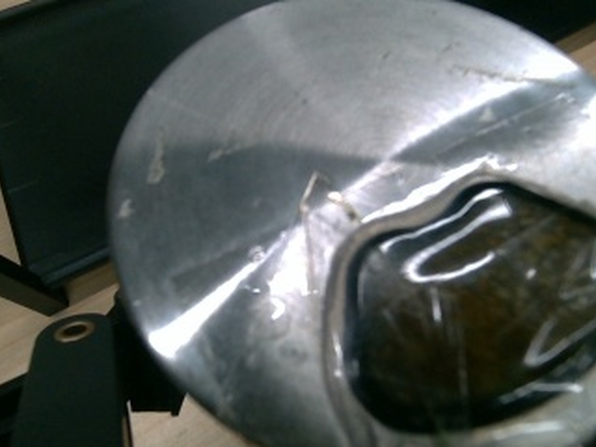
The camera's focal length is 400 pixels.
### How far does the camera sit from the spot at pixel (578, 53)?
about 262 mm

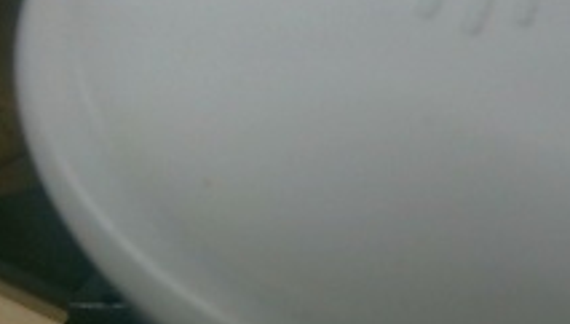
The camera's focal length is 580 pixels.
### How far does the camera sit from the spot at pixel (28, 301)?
about 190 mm

